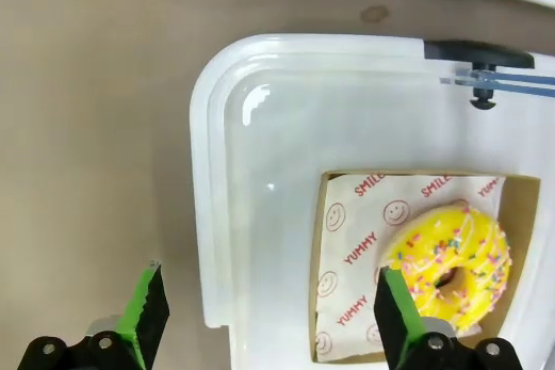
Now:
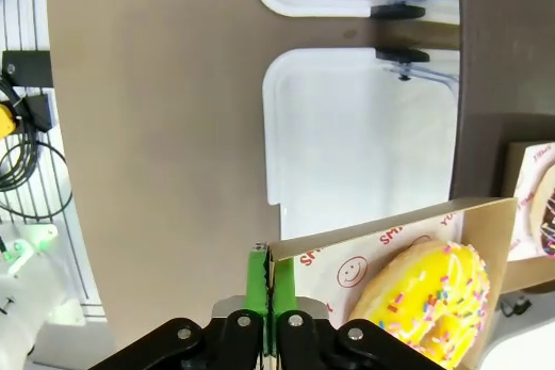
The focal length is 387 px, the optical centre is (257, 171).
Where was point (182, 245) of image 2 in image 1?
hidden
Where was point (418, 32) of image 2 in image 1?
[500, 18]
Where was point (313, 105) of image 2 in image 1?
[298, 148]
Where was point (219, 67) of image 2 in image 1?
[126, 73]
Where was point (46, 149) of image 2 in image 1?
out of view
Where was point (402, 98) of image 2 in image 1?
[470, 142]
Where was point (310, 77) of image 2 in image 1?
[293, 93]
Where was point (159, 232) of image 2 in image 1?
[56, 329]
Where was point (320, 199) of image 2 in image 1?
[306, 318]
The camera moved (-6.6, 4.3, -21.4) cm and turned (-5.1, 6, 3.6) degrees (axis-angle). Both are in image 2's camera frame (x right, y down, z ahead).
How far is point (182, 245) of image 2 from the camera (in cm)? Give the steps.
In image 1: hidden, so can't triangulate
Estimated depth ~ 50.0 cm
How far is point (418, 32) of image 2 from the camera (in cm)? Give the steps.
In image 1: (500, 18)
Lens distortion: too large to triangulate
Estimated depth ~ 42.1 cm
